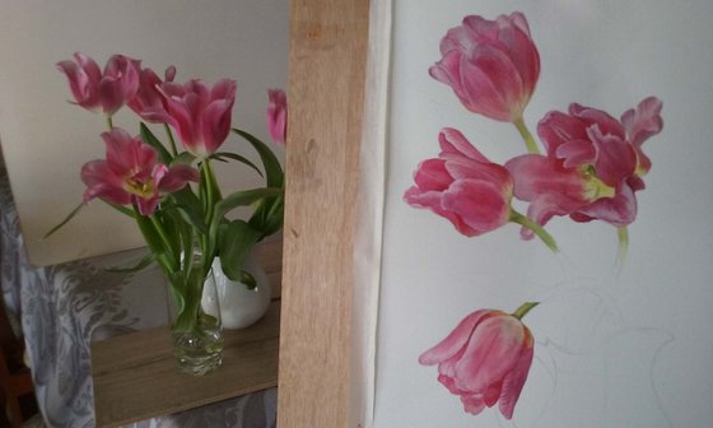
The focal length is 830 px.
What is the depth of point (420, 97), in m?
0.72
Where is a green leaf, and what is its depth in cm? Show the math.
Pixel: (231, 205)
Endpoints: (208, 235), (269, 187)
Size in the image = sqrt((269 - 208)^2 + (235 - 187)^2) = 78 px
Real size: about 9.7 cm
Depth = focal length * real size / size in the image = 830 * 9.7 / 78 = 103.2 cm
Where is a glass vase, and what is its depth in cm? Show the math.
Pixel: (195, 321)
Endpoints: (196, 257), (200, 375)
Size in the image = sqrt((200 - 196)^2 + (375 - 257)^2) = 118 px
Real size: about 15.3 cm
Depth = focal length * real size / size in the image = 830 * 15.3 / 118 = 107.6 cm
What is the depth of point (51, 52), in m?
1.35
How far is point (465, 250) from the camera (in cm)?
76.4
